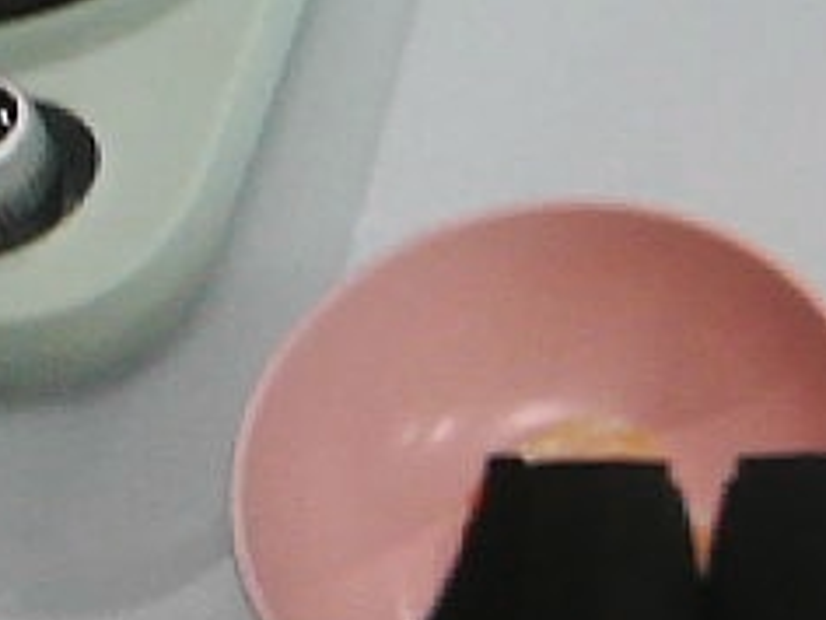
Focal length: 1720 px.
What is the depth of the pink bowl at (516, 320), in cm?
36.8
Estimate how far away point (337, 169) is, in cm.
48.5
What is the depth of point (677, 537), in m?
0.106
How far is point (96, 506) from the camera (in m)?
0.414
